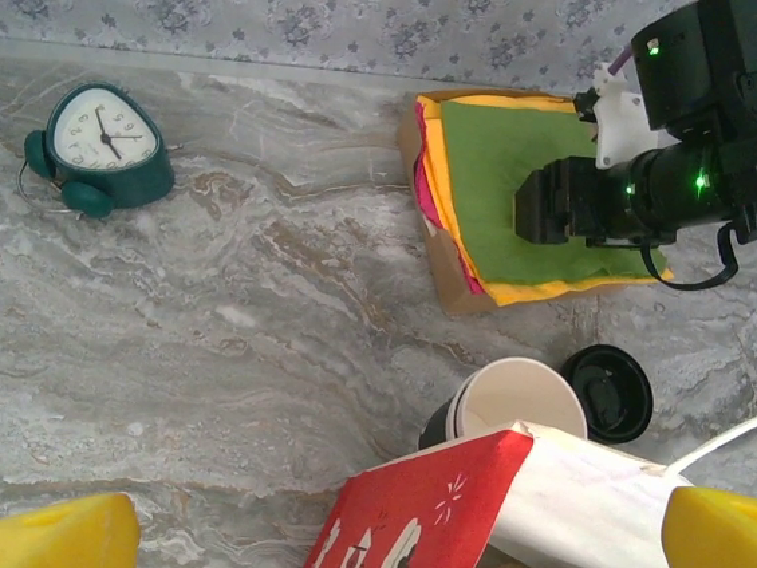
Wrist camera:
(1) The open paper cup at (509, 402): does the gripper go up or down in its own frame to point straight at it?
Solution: Down
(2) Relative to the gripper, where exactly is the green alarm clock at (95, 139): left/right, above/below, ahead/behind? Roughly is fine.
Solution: Left: 231 mm; up: 26 mm; forward: 350 mm
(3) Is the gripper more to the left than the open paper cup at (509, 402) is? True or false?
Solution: True
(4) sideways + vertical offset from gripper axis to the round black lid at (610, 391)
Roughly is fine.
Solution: Right: 201 mm; down: 198 mm
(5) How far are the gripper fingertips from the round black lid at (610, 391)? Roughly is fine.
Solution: Around 448 mm
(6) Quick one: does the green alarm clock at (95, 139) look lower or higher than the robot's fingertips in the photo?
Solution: Higher
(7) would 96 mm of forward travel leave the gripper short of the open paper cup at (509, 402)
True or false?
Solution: True
